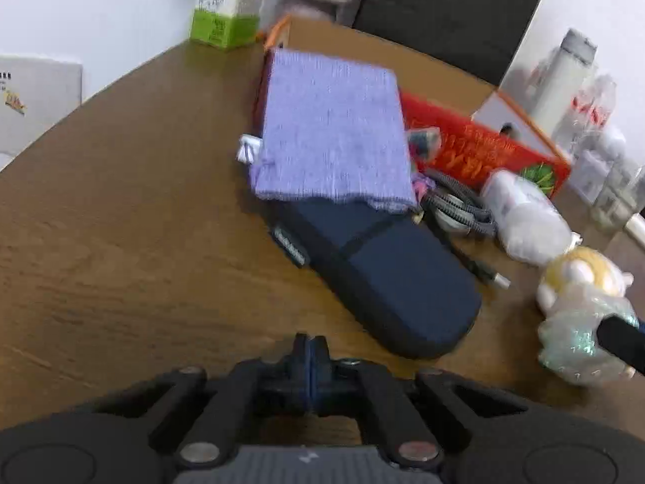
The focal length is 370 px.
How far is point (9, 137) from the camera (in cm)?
79.7
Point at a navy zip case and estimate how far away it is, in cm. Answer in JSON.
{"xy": [380, 262], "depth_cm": 18.4}
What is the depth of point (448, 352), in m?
0.193
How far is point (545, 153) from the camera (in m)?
0.358
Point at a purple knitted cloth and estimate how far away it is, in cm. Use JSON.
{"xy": [335, 137], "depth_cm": 22.1}
